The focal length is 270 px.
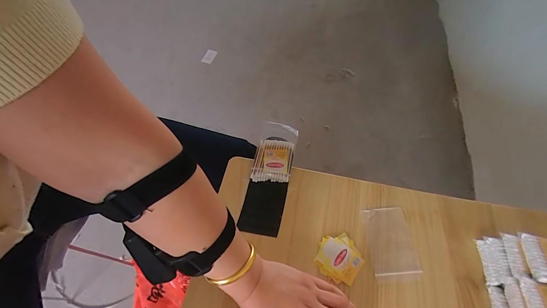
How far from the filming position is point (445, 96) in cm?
108.7

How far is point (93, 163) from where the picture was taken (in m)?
0.174

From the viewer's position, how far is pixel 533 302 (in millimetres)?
303

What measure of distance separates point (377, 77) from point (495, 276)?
3.418ft

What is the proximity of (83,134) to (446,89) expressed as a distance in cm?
128.1

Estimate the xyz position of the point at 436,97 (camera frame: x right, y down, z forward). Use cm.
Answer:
(66.2, -22.8, 108.1)

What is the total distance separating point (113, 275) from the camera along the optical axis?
801 mm

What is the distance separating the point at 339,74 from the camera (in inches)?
48.82

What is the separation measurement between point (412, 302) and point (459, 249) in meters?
0.109

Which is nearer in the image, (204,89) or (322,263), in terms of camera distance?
(322,263)

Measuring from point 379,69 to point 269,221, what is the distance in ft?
3.501

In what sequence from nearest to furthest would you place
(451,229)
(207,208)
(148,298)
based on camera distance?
(207,208)
(451,229)
(148,298)

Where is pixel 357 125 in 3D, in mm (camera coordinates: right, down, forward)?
(346, -115, 1093)

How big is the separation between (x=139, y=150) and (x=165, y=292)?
0.615 metres

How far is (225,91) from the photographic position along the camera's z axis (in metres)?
1.254

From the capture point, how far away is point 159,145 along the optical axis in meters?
0.196

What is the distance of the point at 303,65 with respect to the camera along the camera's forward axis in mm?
1234

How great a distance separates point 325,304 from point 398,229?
0.162 metres

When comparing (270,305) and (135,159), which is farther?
(270,305)

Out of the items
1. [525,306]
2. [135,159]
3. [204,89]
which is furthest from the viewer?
[204,89]

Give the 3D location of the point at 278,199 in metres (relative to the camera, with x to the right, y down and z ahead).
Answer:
(0.008, 0.072, 0.422)

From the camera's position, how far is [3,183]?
193mm

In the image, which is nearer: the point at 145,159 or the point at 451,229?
the point at 145,159
